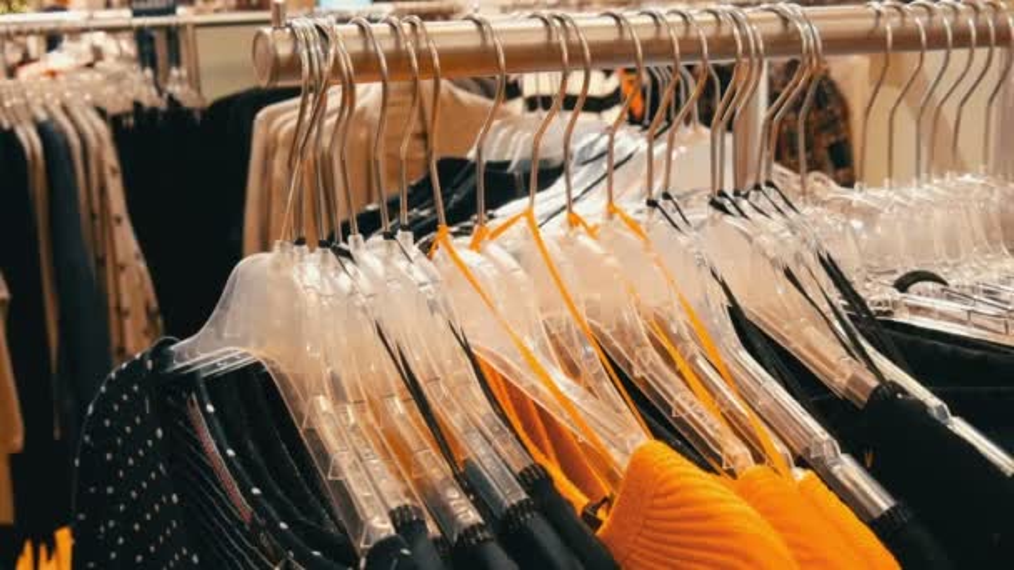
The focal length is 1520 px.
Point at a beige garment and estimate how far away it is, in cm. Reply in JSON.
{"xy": [357, 152], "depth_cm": 139.7}
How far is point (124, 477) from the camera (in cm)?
82.3
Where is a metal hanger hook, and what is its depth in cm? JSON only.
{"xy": [491, 115], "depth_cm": 79.2}
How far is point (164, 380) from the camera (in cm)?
78.4
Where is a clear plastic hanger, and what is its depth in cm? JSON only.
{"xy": [294, 340], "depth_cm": 76.8}
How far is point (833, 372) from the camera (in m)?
0.783
